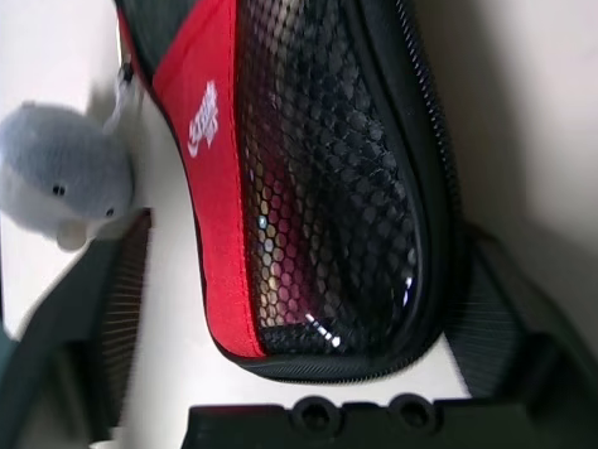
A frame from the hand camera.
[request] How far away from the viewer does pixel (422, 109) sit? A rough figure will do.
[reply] 4 in
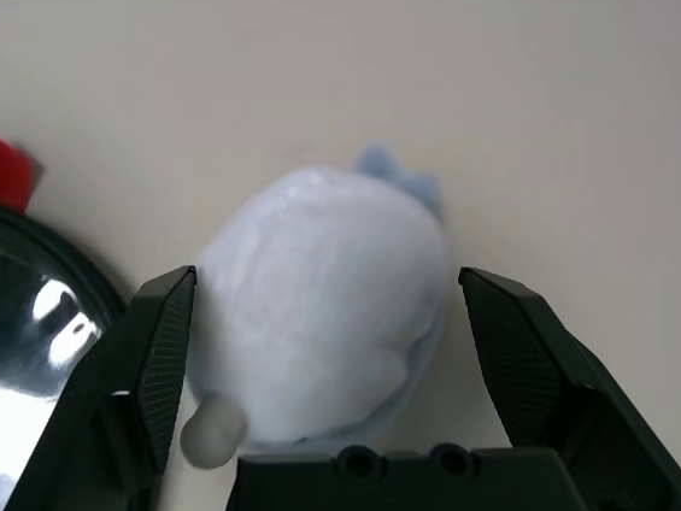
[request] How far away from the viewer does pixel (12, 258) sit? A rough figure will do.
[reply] 6 in
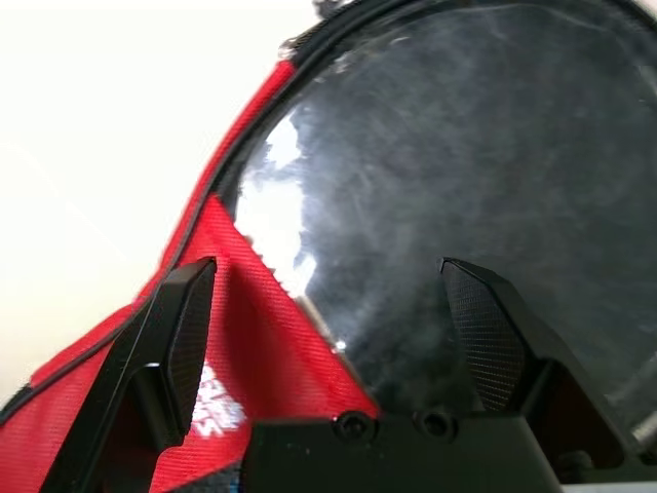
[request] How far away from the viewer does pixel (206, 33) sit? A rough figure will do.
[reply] 6 in
